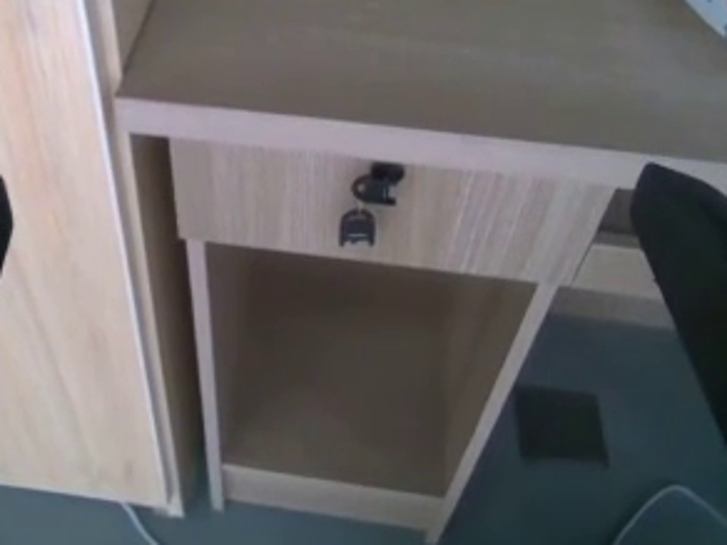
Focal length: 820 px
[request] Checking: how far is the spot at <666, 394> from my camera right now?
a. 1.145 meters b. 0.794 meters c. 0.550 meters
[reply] a. 1.145 meters
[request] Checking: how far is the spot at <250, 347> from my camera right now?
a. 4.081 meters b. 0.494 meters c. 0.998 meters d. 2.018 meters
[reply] c. 0.998 meters
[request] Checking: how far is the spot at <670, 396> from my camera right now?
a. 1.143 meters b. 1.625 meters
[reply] a. 1.143 meters
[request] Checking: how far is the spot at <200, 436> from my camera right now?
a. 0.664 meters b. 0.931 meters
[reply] b. 0.931 meters
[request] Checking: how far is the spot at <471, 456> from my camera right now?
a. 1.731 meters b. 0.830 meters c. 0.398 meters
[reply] b. 0.830 meters
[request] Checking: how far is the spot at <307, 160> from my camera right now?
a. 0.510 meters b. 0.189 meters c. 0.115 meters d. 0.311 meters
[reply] a. 0.510 meters
